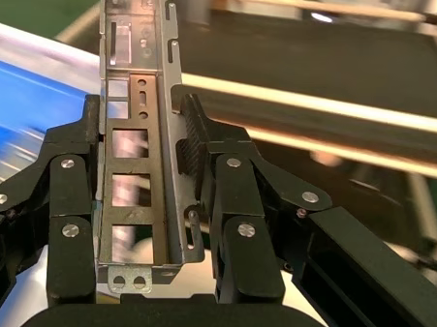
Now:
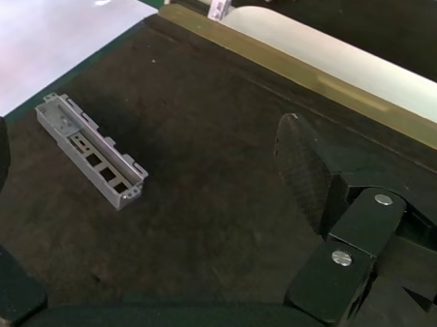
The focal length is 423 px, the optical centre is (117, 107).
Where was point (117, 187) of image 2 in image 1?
out of view
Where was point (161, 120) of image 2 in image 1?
out of view
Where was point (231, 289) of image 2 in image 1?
out of view
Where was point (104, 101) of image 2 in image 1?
out of view
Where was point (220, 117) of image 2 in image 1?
out of view
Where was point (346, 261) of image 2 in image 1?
on the gripper
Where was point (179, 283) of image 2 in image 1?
out of view
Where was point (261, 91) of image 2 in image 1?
out of view
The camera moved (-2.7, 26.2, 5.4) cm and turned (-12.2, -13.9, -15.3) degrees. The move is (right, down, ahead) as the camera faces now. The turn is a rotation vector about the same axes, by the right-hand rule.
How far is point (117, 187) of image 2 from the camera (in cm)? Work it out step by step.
Same point in image 1: out of view, so can't triangulate
Estimated depth ≈ 36.4 cm
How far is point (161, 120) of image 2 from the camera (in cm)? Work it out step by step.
Same point in image 1: out of view, so can't triangulate
Estimated depth ≈ 42.9 cm
